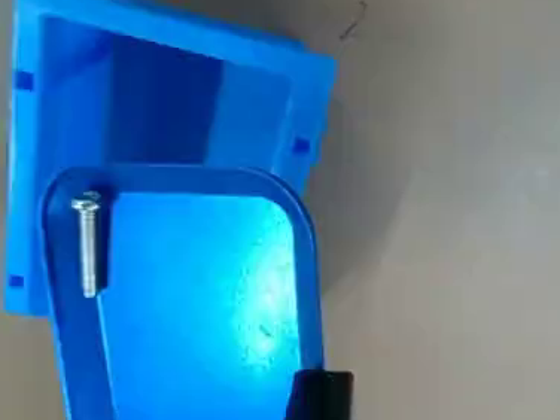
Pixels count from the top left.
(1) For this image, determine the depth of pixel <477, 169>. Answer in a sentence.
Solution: The camera depth at pixel <477, 169> is 11.9 inches.
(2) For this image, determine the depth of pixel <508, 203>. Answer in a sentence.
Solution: The camera depth at pixel <508, 203> is 12.2 inches.
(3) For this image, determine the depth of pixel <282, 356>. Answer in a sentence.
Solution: The camera depth at pixel <282, 356> is 7.0 inches.
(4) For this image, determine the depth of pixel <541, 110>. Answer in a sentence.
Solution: The camera depth at pixel <541, 110> is 11.2 inches.
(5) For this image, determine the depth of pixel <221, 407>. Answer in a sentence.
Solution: The camera depth at pixel <221, 407> is 7.4 inches.
